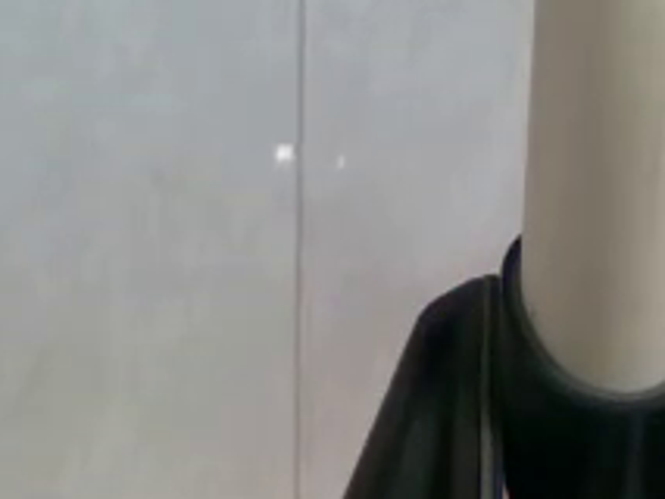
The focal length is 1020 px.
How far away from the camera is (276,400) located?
0.77 m

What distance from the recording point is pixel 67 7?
66.7 centimetres

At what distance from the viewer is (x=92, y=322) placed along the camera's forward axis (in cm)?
74.5

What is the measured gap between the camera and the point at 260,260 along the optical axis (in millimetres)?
727

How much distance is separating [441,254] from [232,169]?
152mm

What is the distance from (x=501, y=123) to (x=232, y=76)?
6.78 inches

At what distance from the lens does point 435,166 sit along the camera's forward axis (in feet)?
2.29

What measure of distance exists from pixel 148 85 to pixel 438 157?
18.9cm

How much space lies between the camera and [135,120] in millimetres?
691

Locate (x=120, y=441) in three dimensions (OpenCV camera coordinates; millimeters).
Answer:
(-155, 145, 786)

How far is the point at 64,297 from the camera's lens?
0.74m

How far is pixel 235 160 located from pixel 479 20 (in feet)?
0.60

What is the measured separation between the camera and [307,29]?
66.6 cm

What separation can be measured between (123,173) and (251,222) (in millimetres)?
87

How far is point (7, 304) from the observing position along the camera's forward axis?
0.74 m

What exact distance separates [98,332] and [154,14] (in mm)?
225

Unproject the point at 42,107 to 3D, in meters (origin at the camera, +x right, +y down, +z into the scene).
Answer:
(-0.176, -0.086, 0.689)

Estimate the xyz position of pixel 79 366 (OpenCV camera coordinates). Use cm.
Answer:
(-17.6, 8.6, 76.0)
